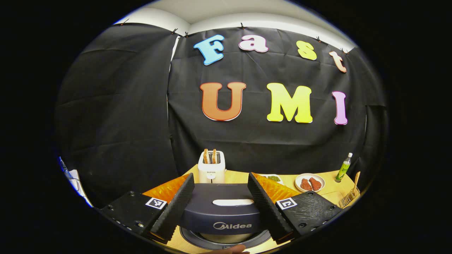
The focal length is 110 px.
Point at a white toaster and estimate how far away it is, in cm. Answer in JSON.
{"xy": [211, 165], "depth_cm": 45.6}
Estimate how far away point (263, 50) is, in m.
0.62
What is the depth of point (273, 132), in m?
0.71
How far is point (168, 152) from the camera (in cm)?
79.8
